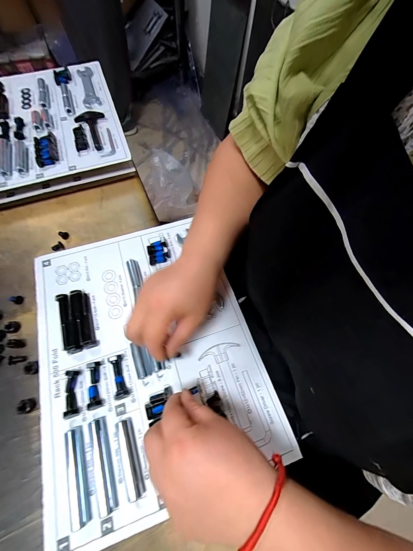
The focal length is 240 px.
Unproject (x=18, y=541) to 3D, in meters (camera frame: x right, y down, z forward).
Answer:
(-0.193, 0.273, 0.244)

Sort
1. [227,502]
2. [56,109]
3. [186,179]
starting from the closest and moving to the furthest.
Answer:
[227,502] < [56,109] < [186,179]

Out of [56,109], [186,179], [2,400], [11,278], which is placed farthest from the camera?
[186,179]

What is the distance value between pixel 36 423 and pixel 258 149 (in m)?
0.422

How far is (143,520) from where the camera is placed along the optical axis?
0.813 ft

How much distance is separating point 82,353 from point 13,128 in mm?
489

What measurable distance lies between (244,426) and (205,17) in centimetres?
212.5

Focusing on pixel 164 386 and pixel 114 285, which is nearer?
pixel 164 386

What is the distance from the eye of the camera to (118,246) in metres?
0.399

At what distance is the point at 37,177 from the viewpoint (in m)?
0.416

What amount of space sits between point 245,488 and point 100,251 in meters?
0.358

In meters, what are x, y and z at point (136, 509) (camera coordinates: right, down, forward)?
(-0.074, 0.248, 0.251)

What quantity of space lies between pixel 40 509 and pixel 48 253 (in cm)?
32.7

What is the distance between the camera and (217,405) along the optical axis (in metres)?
0.294

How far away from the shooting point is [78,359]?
318mm

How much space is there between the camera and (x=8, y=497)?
25.9cm

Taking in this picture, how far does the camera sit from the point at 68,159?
43.7 centimetres

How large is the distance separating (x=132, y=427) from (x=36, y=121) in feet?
1.901

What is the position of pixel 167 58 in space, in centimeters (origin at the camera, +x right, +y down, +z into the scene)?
(-29.2, -164.2, 179.9)

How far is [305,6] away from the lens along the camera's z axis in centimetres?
15.2

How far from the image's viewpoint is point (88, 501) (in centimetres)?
25.4

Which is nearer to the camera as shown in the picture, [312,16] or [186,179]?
[312,16]
